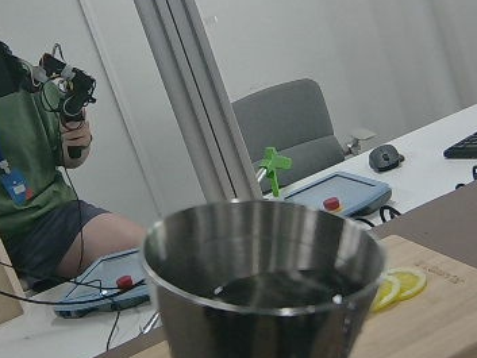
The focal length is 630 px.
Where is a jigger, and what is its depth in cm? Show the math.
Location: (253, 337)
Edges: (164, 329), (360, 329)
Size in pixels = 360 - 164 = 196 px
Actual size ~ 5.6 cm
Distance = focal length * actual size / size in pixels = 630 * 5.6 / 196 = 18.0 cm
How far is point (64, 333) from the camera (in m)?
1.101
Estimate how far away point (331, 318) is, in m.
0.165
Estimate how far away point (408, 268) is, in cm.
61.0
